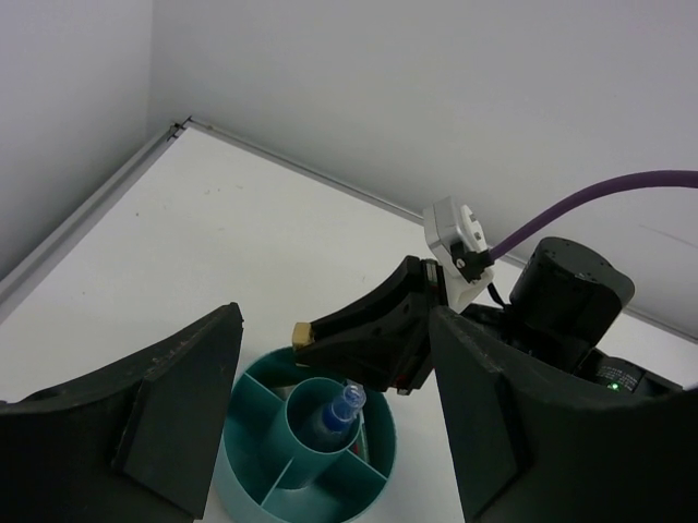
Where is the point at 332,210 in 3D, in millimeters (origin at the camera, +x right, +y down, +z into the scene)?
(-33, -82, 681)

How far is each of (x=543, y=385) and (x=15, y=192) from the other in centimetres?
62.9

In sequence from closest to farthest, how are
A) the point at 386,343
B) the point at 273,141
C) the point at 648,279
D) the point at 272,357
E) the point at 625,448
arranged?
1. the point at 625,448
2. the point at 386,343
3. the point at 272,357
4. the point at 273,141
5. the point at 648,279

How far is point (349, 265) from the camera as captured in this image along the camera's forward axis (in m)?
0.615

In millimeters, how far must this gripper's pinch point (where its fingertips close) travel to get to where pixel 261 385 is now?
232

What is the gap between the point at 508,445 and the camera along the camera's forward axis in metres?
0.076

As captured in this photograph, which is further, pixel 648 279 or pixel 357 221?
pixel 648 279

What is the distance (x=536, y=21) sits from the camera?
0.600 meters

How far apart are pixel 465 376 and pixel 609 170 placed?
2.527 feet

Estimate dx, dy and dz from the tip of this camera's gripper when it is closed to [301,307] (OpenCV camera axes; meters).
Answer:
(-0.058, 0.039, 0.387)

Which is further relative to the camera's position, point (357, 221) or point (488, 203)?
point (488, 203)

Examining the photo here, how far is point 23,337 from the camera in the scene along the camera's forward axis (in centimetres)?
39.7

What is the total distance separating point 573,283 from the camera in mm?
282

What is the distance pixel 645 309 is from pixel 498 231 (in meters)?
0.391

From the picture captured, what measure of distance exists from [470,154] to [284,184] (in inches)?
12.98

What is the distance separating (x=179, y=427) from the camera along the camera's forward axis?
98 mm

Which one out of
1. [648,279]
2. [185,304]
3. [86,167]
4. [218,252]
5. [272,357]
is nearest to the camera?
[272,357]

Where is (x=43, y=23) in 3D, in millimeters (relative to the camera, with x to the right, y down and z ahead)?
(-338, -260, 462)

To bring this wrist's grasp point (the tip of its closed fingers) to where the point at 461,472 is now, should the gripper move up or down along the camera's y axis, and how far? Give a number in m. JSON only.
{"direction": "down", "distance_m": 0.036}

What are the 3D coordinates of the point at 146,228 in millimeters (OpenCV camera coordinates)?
(-255, -42, 526)

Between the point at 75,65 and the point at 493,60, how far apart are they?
577 millimetres

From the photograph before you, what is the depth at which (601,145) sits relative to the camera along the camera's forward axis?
2.303ft

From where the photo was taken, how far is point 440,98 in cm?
69.2

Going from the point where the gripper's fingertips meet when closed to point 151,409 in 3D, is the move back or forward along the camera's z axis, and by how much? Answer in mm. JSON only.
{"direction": "back", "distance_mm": 64}

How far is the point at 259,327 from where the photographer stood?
0.496 meters

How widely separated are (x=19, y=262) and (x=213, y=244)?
0.262 meters

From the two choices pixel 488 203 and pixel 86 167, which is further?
pixel 488 203
